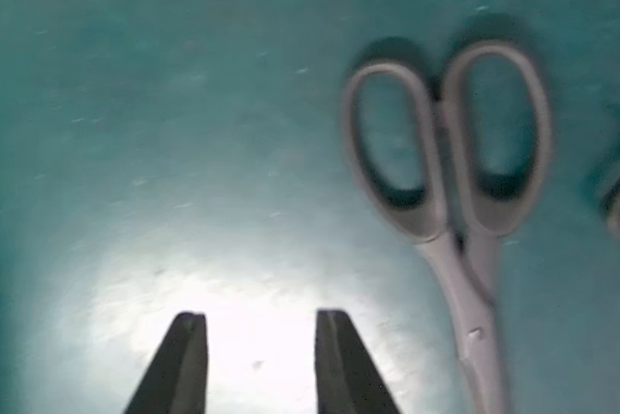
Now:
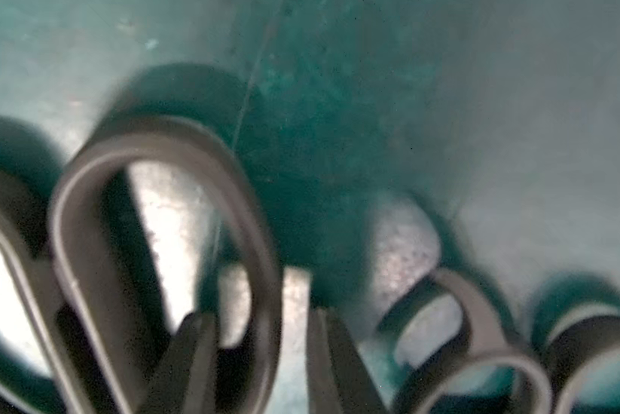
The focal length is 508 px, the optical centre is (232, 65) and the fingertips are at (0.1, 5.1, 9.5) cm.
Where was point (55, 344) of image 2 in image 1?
[432, 154]
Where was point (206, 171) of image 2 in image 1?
[517, 58]
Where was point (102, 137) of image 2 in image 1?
[466, 43]
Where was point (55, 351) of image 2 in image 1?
[431, 158]
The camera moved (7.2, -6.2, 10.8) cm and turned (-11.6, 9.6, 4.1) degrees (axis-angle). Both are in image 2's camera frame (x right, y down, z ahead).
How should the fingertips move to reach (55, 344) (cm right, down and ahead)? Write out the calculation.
Match in image 1: (432, 154)
Lens distortion: small
Without the rotation = (432, 154) rotated by (11.6, -9.6, -4.1) degrees = (339, 38)
Parallax in y = 38 - 344 = -306 px
Pixels from centre = 38 - 65 = -27 px
Depth = (focal length * move down - pixels from centre * move ahead) / parallax = (508 * (-6.2) - (-27) * 10.8) / (-306) = (-3149.6 - (-291.6)) / (-306) = -2858 / (-306) = 9.3 cm
Right of the camera ~ -3.3 cm
Down from the camera ~ 4.8 cm
Offset = (right, down, depth) - fingertips = (-3.3, 4.8, 9.3) - (0.1, 5.1, 9.5) = (-3.4, -0.3, -0.2) cm
If I closed now, would that point be between the fingertips? maybe
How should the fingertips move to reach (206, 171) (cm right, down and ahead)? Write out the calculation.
Match in image 1: (517, 58)
Lens distortion: small
Without the rotation = (517, 58) rotated by (11.6, -9.6, -4.1) degrees = (415, -59)
Parallax in y = -59 - 171 = -230 px
Pixels from centre = -59 - 65 = -124 px
Depth = (focal length * move down - pixels from centre * move ahead) / parallax = (508 * (-6.2) - (-124) * 10.8) / (-230) = (-3149.6 - (-1339.2)) / (-230) = -1810.4 / (-230) = 7.9 cm
Right of the camera = (x - centre x) * depth / focal length = (206 - 232) * 7.9 / 508 = -0.4 cm
Down from the camera = (y - centre y) * depth / focal length = (171 - 65) * 7.9 / 508 = 1.6 cm
Offset = (right, down, depth) - fingertips = (-0.4, 1.6, 7.9) - (0.1, 5.1, 9.5) = (-0.5, -3.5, -1.6) cm
If I closed now, would that point be between the fingertips? no
